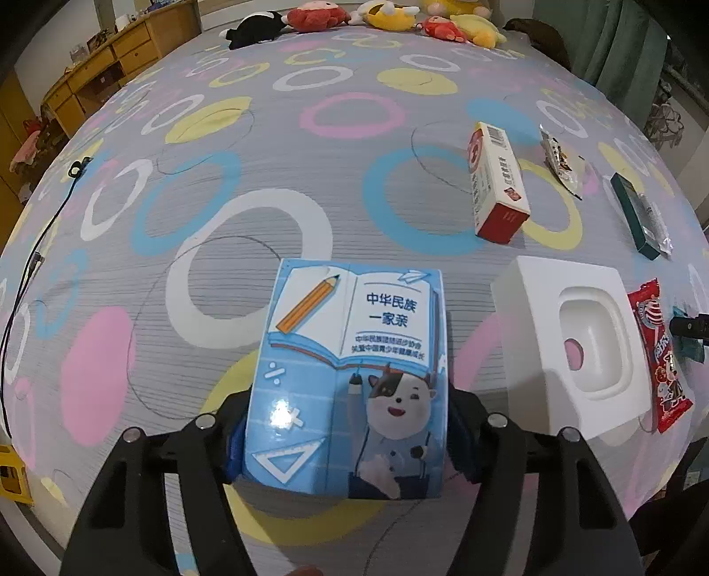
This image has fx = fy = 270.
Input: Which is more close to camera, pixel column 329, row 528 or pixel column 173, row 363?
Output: Pixel column 329, row 528.
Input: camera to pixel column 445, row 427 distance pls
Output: 7.5 cm.
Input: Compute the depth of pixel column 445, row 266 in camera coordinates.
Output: 14.6 cm.
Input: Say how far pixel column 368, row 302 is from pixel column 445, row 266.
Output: 7.2 cm.
